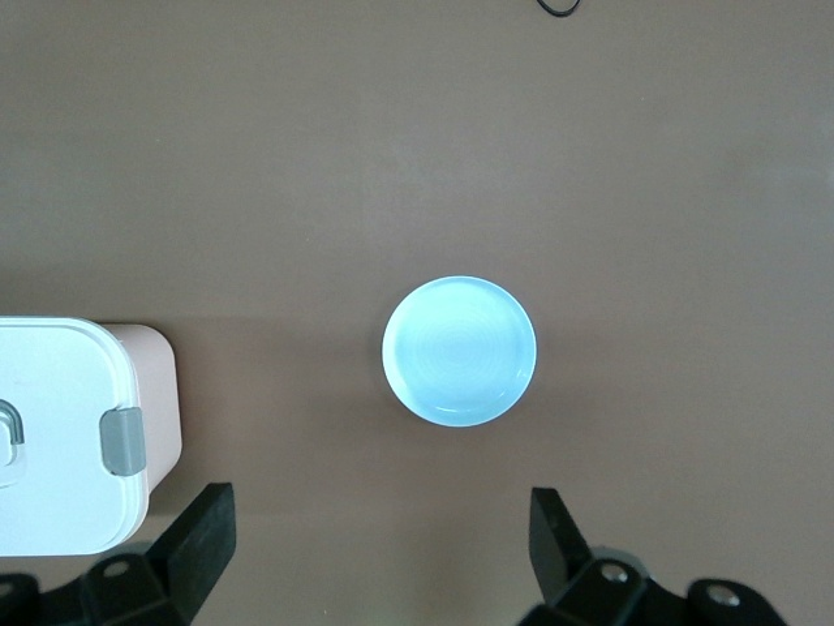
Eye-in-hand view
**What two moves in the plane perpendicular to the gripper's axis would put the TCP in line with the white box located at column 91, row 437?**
0.303 m left, 0.095 m down

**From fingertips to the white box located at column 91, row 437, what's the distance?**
Approx. 0.445 m

